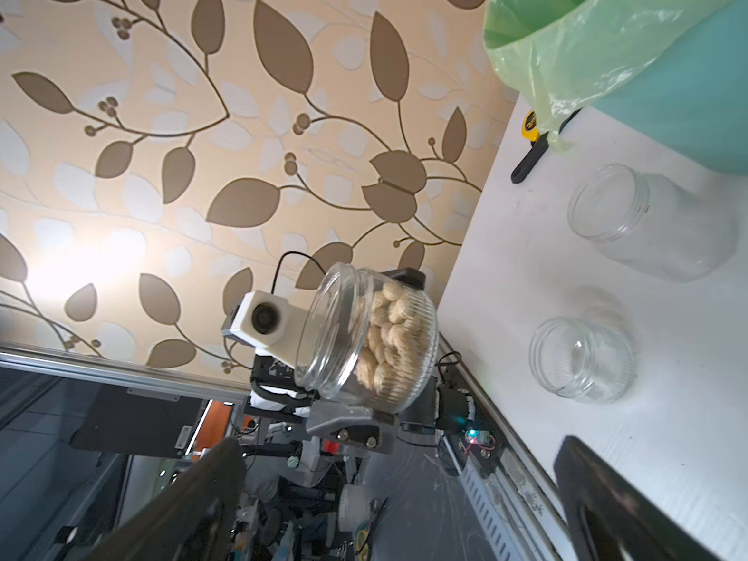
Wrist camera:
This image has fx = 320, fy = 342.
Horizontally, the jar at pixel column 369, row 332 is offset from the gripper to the left.
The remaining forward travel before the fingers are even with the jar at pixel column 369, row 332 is 8.8 centimetres.
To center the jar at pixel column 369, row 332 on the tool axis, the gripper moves 1.6 centimetres left and 2.2 centimetres down.
